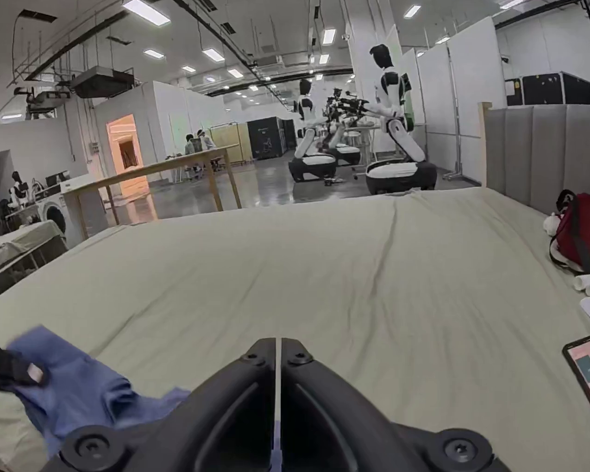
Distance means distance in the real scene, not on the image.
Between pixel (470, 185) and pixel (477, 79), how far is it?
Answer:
Roughly 4.0 ft.
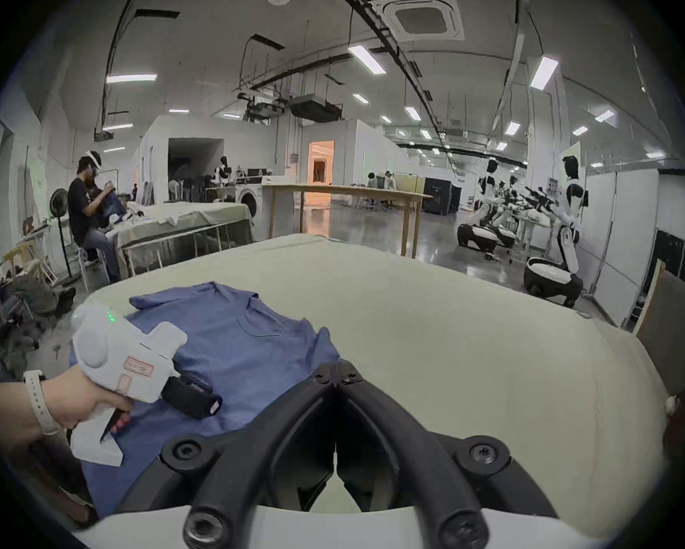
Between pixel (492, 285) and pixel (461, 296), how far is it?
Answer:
Roughly 0.8 ft.
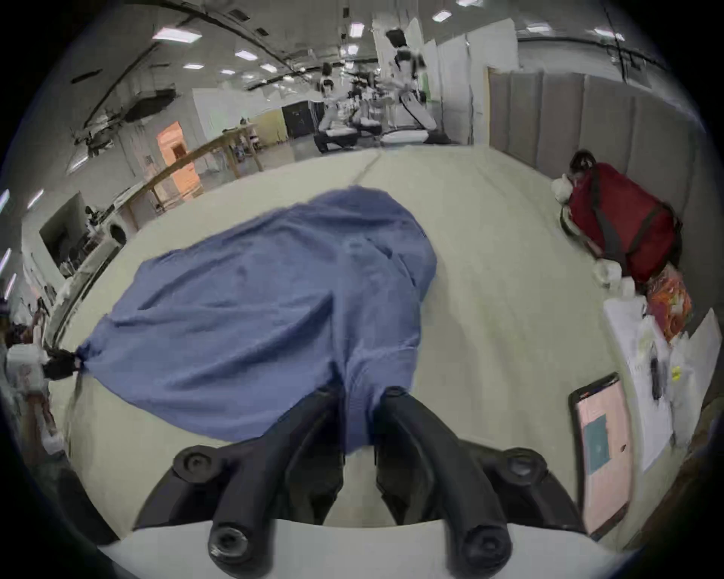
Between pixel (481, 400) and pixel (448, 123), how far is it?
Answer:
Roughly 13.2 ft.
